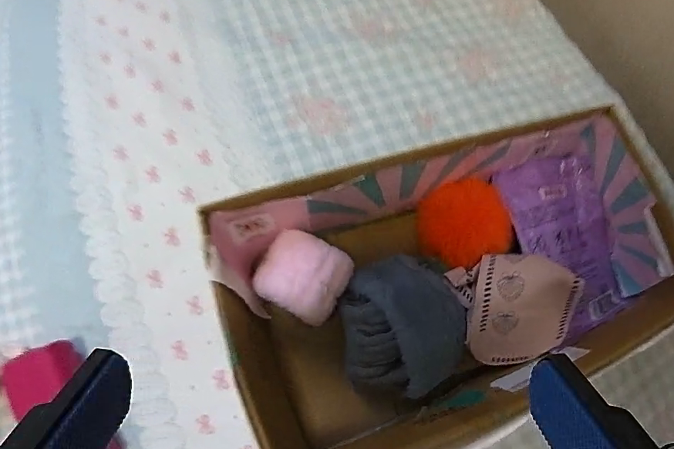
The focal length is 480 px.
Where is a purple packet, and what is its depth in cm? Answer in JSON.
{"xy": [552, 196], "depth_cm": 34.3}
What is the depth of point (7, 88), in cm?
40.8
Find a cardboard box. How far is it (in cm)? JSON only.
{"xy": [321, 432], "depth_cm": 31.1}
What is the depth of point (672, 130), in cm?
49.6
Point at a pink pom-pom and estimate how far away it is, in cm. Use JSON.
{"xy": [303, 273], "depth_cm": 28.8}
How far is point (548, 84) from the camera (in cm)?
44.2
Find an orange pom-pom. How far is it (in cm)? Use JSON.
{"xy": [462, 217], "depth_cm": 31.8}
